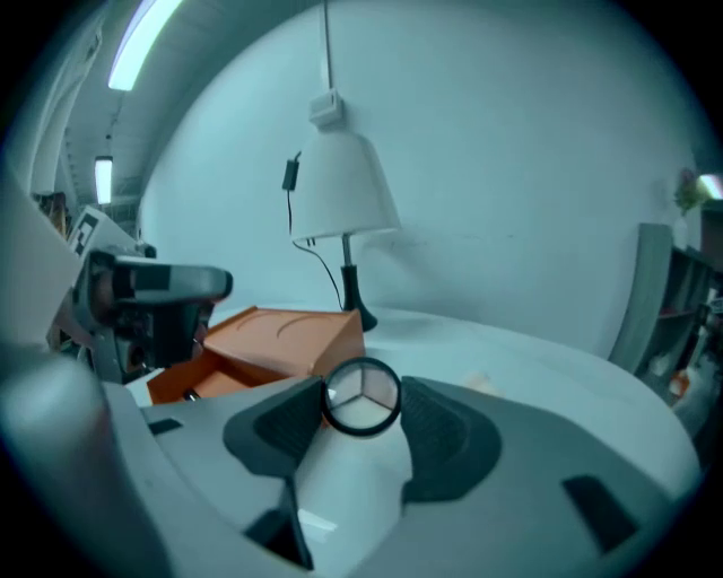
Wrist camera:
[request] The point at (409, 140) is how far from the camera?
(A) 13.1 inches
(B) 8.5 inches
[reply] A
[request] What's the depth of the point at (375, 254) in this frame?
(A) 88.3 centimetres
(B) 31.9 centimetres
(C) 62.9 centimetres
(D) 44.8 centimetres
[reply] D
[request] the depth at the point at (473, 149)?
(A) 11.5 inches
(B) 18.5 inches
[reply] A
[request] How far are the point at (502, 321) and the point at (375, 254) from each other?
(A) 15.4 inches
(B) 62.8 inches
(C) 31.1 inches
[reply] A
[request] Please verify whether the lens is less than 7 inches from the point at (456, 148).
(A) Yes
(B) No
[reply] B
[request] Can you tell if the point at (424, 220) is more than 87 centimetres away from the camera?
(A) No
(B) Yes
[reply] A
